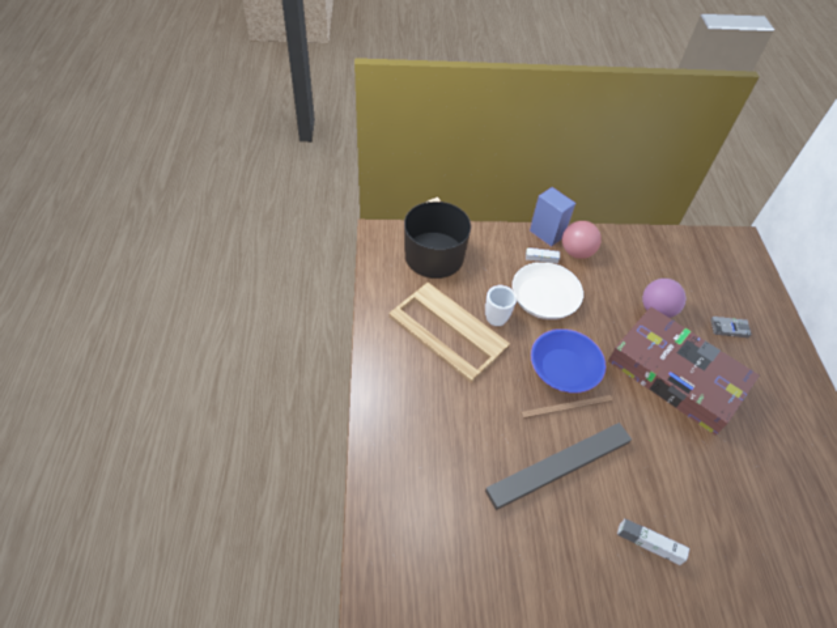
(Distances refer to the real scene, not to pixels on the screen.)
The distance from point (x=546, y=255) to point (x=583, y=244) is 2.7 inches.
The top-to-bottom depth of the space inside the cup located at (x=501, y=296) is 1.9 inches.
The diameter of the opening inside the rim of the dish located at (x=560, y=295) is 4.5 inches.
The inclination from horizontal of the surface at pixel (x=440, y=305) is 1°.
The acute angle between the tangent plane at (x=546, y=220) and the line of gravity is 0°.
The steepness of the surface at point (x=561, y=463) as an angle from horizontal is 1°.
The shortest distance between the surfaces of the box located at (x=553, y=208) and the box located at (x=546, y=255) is 1.0 inches.
